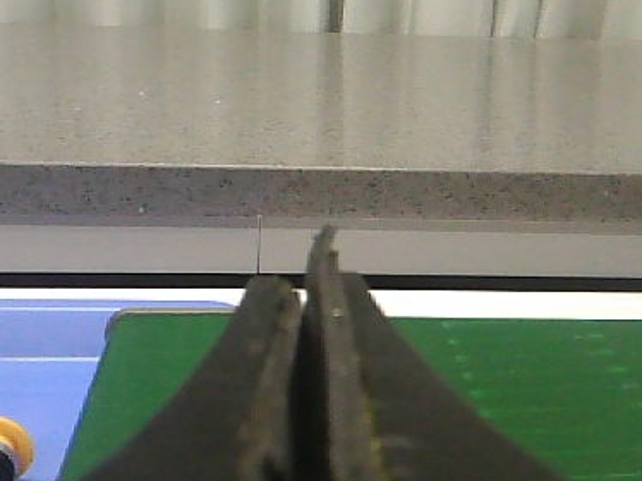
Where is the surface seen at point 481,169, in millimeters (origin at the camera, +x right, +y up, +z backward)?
(116, 52, -612)

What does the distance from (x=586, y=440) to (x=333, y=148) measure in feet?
1.11

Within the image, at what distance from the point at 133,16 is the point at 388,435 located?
1.16 m

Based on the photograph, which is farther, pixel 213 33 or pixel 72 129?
pixel 213 33

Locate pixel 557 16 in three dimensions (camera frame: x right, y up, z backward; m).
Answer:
(0.329, 0.312, -1.162)

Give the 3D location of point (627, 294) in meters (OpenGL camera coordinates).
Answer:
(0.229, -0.039, -0.651)

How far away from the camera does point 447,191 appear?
61.2 centimetres

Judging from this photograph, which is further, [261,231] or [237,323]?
[261,231]

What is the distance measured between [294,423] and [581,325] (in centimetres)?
39.4

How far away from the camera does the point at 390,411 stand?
7.8 cm

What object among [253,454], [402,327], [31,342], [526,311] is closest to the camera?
[253,454]

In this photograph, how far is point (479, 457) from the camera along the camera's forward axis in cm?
7.1

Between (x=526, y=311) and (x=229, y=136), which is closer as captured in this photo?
(x=526, y=311)

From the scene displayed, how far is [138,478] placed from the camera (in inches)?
2.53

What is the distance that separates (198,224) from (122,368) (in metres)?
0.23

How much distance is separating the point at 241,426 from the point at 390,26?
1.16 meters

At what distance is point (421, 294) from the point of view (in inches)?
24.77

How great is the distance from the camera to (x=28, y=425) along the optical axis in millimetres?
464

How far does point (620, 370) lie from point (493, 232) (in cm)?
22.6

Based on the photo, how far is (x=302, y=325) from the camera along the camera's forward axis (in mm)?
97

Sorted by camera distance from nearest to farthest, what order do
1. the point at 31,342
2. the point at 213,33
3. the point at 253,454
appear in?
the point at 253,454
the point at 31,342
the point at 213,33

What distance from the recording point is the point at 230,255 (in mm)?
625

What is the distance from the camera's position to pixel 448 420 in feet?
0.25
